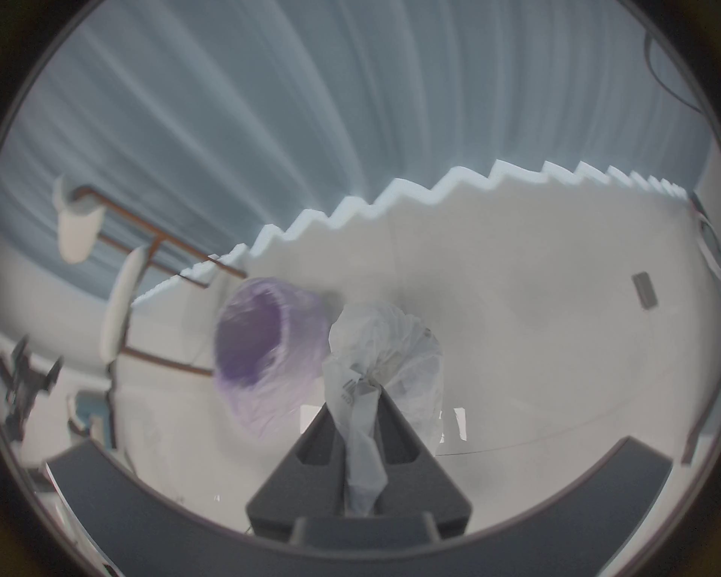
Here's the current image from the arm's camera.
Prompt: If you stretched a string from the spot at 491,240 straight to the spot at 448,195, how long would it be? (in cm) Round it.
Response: Roughly 22 centimeters.

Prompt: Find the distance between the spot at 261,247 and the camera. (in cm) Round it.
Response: The depth is 81 centimeters.

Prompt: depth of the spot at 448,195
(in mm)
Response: Its depth is about 564 millimeters.

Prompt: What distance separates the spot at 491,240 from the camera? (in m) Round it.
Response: Maybe 0.45 meters.

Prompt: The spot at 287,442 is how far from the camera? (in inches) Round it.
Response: About 18 inches.

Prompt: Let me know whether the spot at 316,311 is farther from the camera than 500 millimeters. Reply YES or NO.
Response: NO.

